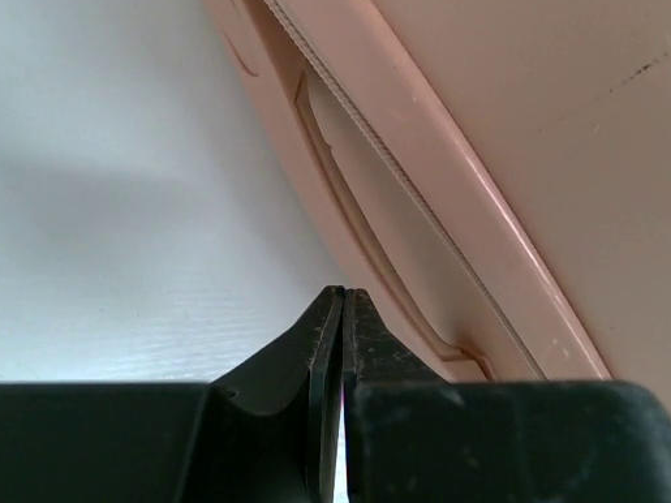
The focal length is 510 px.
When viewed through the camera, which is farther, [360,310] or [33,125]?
[33,125]

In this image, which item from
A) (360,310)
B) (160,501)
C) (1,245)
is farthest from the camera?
(1,245)

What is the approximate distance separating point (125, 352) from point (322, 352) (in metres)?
0.128

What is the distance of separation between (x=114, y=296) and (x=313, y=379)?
137mm

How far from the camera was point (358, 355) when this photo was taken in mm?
93

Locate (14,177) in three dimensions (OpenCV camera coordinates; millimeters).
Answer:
(-112, -26, 183)

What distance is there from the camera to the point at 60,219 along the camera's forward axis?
0.621 feet

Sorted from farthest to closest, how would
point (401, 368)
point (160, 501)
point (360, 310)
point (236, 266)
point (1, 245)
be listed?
point (236, 266)
point (1, 245)
point (360, 310)
point (401, 368)
point (160, 501)

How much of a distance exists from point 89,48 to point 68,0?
0.062 feet

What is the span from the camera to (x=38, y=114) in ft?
0.617

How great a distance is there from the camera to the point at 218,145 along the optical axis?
0.733ft

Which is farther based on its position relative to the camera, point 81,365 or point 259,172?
point 259,172

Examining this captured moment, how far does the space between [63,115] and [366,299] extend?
0.141 m

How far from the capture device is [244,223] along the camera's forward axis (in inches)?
8.95

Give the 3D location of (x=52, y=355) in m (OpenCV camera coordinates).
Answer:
(-0.100, 0.037, 0.185)

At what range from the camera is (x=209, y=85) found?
22.3cm

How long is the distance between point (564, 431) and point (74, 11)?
0.226 meters

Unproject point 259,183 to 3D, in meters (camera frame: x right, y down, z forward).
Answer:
(-0.034, -0.031, 0.232)

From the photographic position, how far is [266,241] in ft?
0.763

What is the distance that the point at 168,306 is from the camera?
0.681 ft

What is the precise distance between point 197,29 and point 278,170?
0.070m

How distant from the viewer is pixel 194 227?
0.707 ft

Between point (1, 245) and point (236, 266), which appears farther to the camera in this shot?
point (236, 266)
